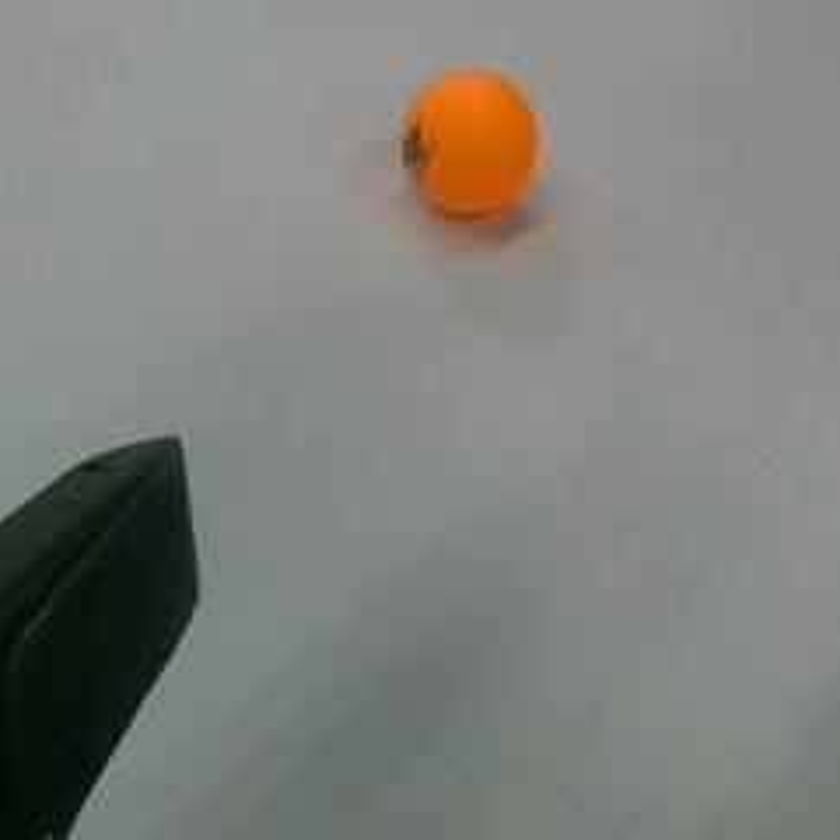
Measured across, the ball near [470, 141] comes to 0.04 m.
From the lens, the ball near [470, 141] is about 0.21 m away.
